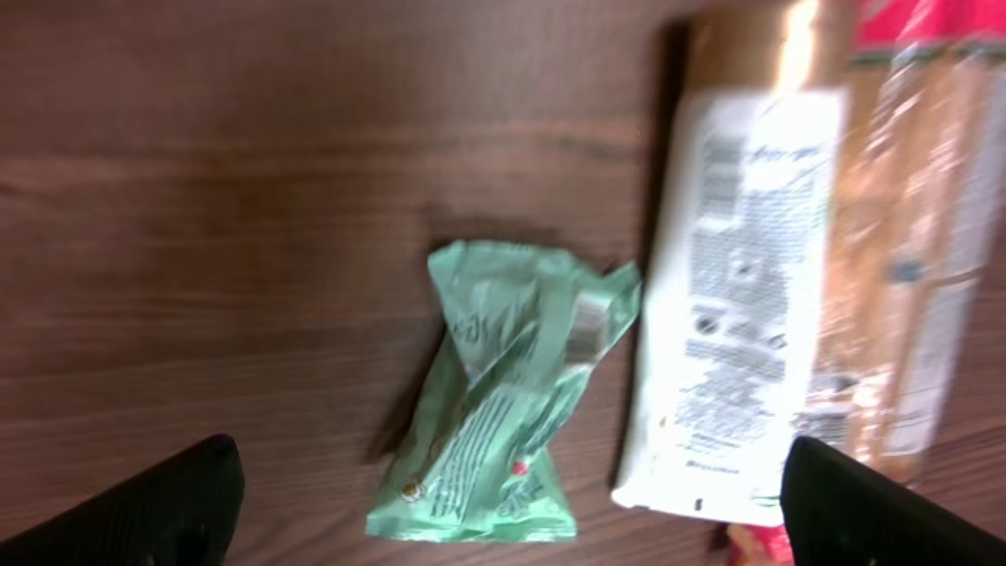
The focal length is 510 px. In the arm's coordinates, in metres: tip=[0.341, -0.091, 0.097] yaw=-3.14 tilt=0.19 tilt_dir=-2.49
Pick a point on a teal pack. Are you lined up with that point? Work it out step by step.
Teal pack: at (539, 315)
Going straight down, the gripper lands at: (462, 294)
Gap right in the image ≈ 0.027 m
Gap up in the image ≈ -0.007 m
Image right, in the arm's axes = (cos(yaw), sin(yaw)) = (cos(-3.14), sin(-3.14)) = (-1.000, -0.002)
Image up, in the arm's axes = (-sin(yaw), cos(yaw)) = (0.002, -1.000)
Move = gap right × image right + gap up × image up = 0.027 × (-1.000, -0.002) + (-0.007) × (0.002, -1.000) = (-0.027, 0.007) m
Goal = tip + move = (0.341, -0.091) + (-0.027, 0.007) = (0.314, -0.084) m
Distance to move = √((-0.027)² + 0.007²) = 0.028 m
Lined up (within 0.02 m)? 0.028 ≥ 0.02, so no
